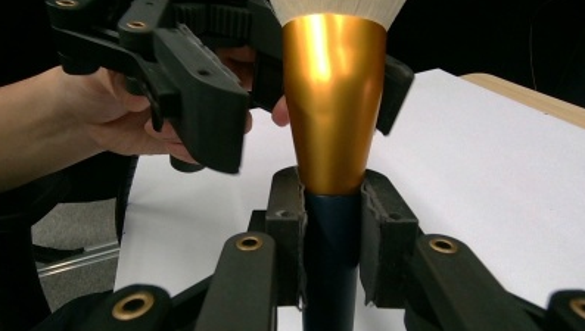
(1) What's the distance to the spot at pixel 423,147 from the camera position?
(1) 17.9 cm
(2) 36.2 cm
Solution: (2) 36.2 cm
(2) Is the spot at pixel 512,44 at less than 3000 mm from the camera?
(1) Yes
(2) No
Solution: (1) Yes
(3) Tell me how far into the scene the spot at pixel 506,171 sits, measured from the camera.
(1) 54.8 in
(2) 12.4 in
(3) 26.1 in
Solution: (2) 12.4 in
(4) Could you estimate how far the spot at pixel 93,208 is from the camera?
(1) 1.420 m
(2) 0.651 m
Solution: (1) 1.420 m
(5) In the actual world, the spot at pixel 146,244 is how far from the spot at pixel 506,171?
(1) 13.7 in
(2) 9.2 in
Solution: (1) 13.7 in
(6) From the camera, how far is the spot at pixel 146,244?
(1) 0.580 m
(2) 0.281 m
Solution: (2) 0.281 m
